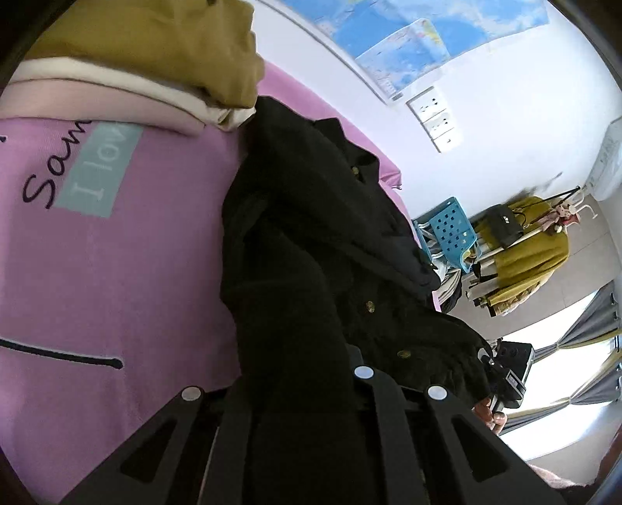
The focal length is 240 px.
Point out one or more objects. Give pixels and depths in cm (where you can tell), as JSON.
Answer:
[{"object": "pink bed cover", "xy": [116, 272], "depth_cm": 10.0}, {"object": "blue perforated crate", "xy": [451, 229], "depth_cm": 77.1}, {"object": "black coat", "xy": [311, 249]}, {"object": "mustard garment", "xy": [525, 256]}]

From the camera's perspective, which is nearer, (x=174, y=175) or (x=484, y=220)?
(x=174, y=175)

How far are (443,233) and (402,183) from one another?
0.287 metres

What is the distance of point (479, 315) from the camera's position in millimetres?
1170

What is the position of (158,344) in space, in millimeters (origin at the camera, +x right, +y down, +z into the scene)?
(-84, 43, 106)

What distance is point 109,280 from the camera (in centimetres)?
9.6

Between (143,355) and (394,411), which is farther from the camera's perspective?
(143,355)

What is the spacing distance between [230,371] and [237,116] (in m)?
0.209

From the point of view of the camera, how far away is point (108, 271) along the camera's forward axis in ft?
0.316

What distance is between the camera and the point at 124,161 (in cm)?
11.7

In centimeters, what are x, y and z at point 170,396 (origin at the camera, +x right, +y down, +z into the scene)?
(-7.6, 7.0, 9.9)

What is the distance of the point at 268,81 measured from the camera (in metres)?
0.298

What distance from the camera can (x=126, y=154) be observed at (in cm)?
11.8

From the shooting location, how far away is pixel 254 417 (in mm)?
64

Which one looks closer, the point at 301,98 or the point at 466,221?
the point at 301,98

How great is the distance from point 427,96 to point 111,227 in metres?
0.564

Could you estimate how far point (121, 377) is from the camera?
83mm

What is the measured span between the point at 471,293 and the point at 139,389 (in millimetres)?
1201
